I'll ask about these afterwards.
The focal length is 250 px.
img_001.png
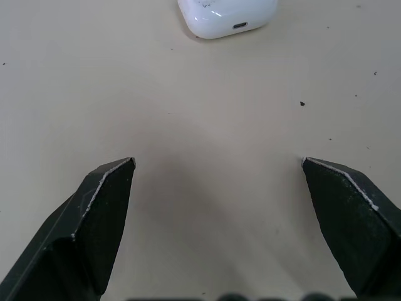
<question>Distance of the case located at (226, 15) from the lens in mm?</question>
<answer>About 121 millimetres.</answer>
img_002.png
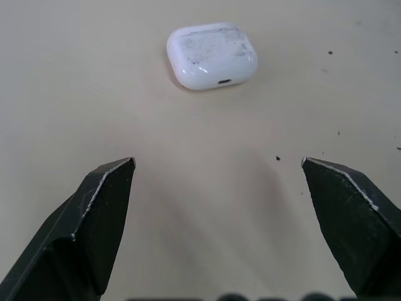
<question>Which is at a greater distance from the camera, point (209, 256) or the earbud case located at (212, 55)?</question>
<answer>The earbud case located at (212, 55).</answer>
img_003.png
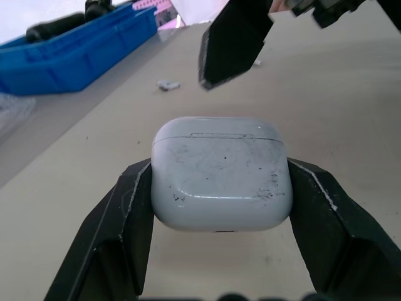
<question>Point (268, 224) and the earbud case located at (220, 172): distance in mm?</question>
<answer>About 24 millimetres.</answer>
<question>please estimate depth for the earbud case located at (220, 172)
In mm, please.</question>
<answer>About 83 millimetres.</answer>
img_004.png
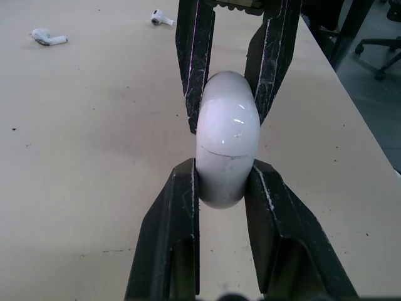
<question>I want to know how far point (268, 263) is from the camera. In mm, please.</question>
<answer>About 65 millimetres.</answer>
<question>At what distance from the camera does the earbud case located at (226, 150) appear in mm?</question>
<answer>About 72 millimetres.</answer>
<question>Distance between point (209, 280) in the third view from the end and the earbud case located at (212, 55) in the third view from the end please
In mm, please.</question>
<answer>About 110 millimetres.</answer>
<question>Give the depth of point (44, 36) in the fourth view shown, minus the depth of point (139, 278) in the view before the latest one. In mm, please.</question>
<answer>166 millimetres.</answer>
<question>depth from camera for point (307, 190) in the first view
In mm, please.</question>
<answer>About 102 millimetres.</answer>
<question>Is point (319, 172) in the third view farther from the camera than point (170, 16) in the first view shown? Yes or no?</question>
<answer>No.</answer>
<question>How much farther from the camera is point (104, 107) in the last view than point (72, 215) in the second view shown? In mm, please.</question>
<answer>125 millimetres.</answer>
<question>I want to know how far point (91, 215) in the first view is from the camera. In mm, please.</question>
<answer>About 63 millimetres.</answer>
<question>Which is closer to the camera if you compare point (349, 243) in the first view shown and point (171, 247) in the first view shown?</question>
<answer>Point (349, 243) in the first view shown.</answer>
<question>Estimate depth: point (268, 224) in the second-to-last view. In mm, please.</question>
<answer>About 83 millimetres.</answer>
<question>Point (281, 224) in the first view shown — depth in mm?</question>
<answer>About 97 millimetres.</answer>
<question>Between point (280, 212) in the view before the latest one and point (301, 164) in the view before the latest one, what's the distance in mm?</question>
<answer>About 21 millimetres.</answer>
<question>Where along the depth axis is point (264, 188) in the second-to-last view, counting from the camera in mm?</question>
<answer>About 81 millimetres.</answer>
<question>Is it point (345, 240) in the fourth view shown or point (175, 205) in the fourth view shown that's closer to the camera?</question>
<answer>Point (175, 205) in the fourth view shown.</answer>
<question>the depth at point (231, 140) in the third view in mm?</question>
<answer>About 91 millimetres.</answer>
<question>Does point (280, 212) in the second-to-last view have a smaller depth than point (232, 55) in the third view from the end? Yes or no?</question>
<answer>Yes.</answer>
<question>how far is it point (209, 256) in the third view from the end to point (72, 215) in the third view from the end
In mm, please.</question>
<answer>About 59 millimetres.</answer>
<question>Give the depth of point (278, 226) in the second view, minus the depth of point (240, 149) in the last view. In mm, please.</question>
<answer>34 millimetres.</answer>
